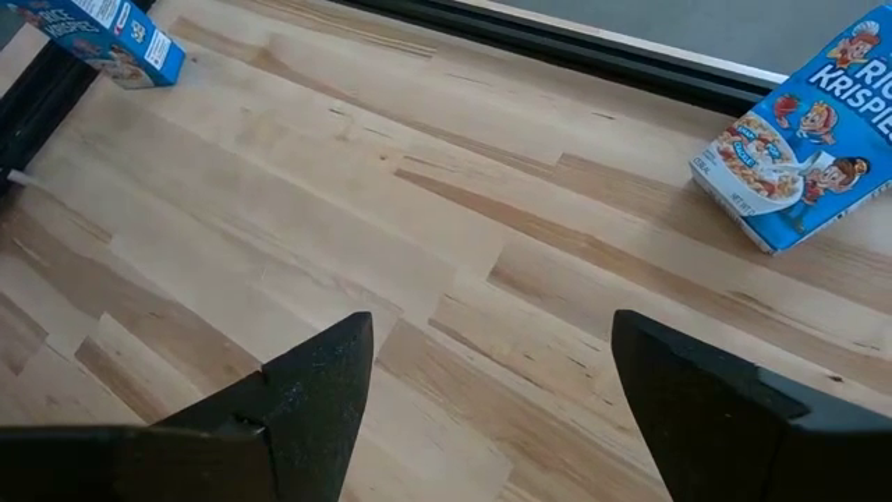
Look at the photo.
Operator: What advance is still needed to bring the fingertips level with the blue cereal carton near 795,165, in centimeters? Tell me briefly.
Robot: Looks like 15.6 centimeters.
Operator: To get my fingers lined up with the blue cereal carton near 795,165, which way and how far do I move sideways, in centimeters? Tell me briefly.
Robot: It's 17.9 centimeters to the right.
